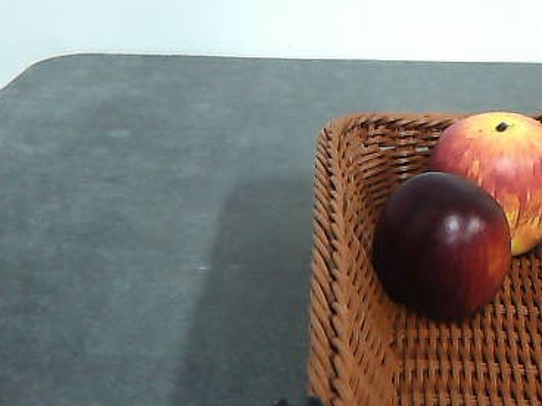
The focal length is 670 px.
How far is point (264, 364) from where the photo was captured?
0.301 m

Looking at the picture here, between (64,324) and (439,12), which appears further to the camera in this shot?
(439,12)

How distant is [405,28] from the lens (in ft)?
2.273

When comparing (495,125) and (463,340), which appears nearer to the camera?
(463,340)

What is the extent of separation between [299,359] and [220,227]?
129mm

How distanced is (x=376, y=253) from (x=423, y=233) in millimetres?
33

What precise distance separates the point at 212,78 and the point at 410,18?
20.8cm

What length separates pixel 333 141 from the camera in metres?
0.370

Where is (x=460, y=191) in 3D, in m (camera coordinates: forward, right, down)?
(0.298, 0.085, -0.005)

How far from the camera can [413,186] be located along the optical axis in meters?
0.308

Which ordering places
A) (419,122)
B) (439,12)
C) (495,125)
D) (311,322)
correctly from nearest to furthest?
1. (311,322)
2. (495,125)
3. (419,122)
4. (439,12)

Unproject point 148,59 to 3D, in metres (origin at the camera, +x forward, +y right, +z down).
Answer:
(0.723, -0.128, -0.149)

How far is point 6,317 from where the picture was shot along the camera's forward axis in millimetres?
333

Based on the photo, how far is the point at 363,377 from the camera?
23.0 cm

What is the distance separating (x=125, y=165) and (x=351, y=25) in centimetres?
31.7

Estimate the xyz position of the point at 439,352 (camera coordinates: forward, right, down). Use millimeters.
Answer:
(293, 76, 67)

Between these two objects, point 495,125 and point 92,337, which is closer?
point 92,337

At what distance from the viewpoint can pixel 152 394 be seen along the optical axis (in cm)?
28.5

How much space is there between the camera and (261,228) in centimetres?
40.8

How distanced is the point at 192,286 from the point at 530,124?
0.196 metres

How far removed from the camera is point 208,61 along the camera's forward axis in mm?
716

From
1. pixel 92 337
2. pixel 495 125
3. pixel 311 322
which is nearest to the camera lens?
pixel 311 322

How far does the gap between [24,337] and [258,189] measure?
188 millimetres
